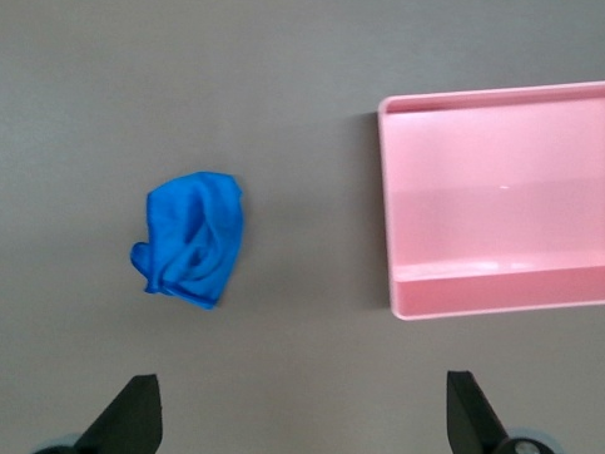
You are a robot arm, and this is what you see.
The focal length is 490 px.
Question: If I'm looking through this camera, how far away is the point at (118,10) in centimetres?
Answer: approximately 57 cm

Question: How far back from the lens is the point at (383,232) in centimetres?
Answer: approximately 61 cm

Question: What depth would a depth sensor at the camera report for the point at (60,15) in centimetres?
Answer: approximately 58 cm

